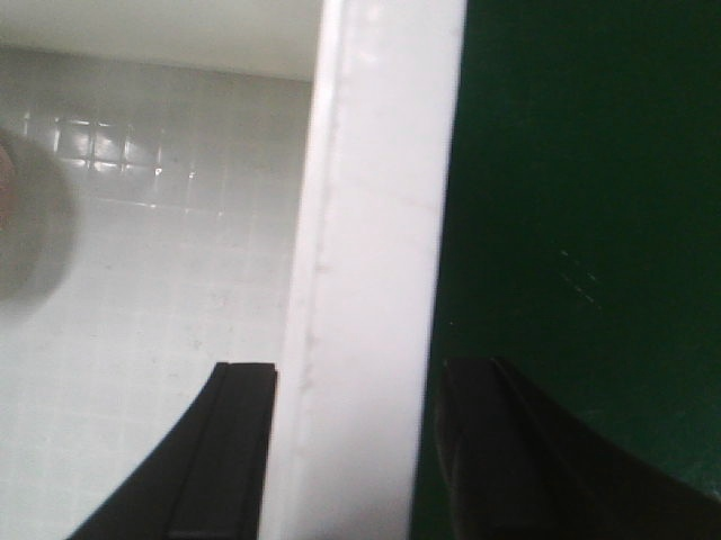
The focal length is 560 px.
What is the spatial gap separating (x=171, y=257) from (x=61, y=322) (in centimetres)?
6.5

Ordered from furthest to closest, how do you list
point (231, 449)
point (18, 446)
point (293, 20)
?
1. point (18, 446)
2. point (293, 20)
3. point (231, 449)

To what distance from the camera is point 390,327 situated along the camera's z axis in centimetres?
9.5

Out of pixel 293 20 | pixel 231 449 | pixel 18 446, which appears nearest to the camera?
pixel 231 449

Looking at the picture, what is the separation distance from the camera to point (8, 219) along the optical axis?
0.924 feet

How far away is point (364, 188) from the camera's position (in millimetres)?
95

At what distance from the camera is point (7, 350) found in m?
0.278

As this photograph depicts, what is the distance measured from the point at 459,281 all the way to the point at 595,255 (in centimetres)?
7.3

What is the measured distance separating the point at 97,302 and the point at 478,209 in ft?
0.669

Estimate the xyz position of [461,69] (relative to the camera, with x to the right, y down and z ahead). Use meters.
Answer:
(0.054, -0.102, 0.310)

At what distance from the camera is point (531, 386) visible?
0.107m

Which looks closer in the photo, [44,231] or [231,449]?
[231,449]

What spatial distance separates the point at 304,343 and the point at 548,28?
0.907ft

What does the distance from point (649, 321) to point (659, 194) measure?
6.7 centimetres

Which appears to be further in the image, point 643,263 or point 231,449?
point 643,263

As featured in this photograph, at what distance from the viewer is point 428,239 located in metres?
0.096

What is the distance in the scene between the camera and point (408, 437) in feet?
0.308

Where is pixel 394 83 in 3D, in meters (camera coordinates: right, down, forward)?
(0.005, -0.029, 0.095)

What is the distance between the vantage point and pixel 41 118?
0.957 feet

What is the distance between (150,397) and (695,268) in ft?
0.948

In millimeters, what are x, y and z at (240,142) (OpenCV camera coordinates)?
(-63, -57, 286)

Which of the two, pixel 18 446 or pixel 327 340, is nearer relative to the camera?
pixel 327 340

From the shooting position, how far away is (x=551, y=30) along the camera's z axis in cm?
30.6
